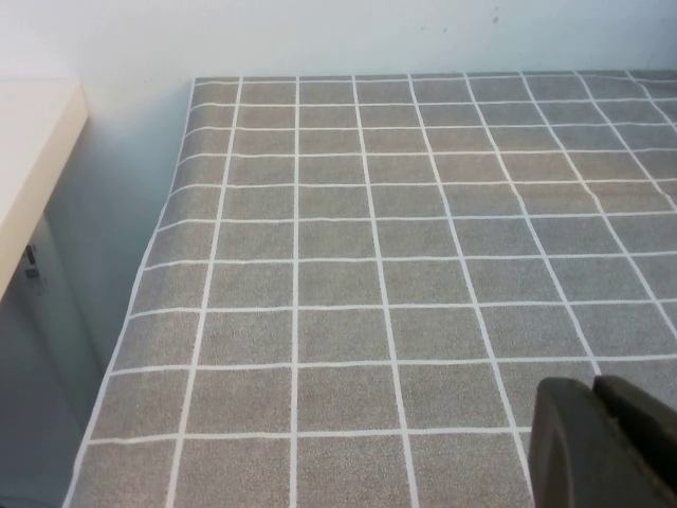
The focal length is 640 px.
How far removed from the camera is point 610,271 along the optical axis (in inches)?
14.69

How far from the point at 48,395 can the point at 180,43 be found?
0.41 m

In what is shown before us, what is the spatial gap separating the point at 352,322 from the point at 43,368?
46.3 cm

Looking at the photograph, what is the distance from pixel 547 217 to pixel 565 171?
2.38 inches

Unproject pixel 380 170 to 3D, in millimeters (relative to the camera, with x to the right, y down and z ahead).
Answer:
(32, -64, 446)

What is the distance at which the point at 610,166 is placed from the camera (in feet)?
1.51

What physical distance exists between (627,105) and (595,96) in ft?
0.09

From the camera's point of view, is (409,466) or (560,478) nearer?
(560,478)

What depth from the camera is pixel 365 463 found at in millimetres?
273

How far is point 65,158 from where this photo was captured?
0.50 metres

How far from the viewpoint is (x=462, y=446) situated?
28.0 centimetres

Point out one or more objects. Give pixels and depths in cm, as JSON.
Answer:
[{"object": "bare table", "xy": [349, 275], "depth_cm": 36.2}]

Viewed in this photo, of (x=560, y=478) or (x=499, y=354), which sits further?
(x=499, y=354)

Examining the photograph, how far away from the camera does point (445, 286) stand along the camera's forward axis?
359mm

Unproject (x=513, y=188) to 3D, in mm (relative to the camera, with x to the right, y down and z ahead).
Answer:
(122, -50, 436)

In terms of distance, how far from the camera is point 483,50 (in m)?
0.54

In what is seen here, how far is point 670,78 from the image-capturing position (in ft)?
1.87

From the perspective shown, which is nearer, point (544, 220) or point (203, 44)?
point (544, 220)
